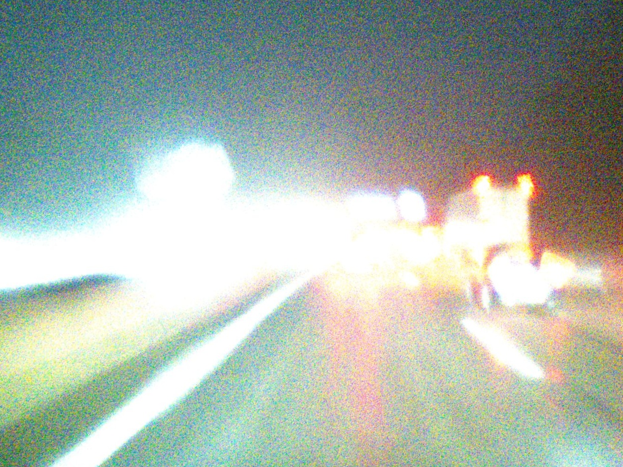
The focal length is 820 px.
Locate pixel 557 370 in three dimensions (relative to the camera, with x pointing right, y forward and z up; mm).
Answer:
(2841, 9273, -1512)

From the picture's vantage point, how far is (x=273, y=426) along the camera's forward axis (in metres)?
6.66

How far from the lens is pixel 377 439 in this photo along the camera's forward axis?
624 centimetres

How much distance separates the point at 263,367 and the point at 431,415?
3.11 meters

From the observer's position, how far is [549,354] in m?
10.6

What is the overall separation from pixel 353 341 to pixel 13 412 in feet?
19.5

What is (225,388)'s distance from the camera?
330 inches

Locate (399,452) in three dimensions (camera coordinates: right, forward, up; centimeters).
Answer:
(65, 598, -154)

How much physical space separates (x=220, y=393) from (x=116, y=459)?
7.66 feet

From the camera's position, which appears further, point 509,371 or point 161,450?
point 509,371

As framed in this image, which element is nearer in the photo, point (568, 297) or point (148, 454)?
point (148, 454)

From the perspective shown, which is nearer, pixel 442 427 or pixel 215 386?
pixel 442 427

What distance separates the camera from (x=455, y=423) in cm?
676

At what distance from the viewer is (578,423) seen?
6.70 meters

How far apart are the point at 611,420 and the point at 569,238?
937cm

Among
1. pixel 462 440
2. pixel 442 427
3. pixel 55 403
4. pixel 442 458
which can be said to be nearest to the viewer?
pixel 442 458

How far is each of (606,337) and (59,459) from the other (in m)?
9.10

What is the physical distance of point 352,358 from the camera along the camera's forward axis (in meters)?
10.4

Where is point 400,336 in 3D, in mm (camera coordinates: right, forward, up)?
(1371, 12572, -1520)

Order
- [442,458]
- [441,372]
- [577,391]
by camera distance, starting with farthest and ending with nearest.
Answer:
[441,372] > [577,391] > [442,458]

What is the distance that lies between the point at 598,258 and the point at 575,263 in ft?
1.49

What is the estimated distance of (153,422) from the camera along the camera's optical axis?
7.06 meters

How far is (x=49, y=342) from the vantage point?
316 inches
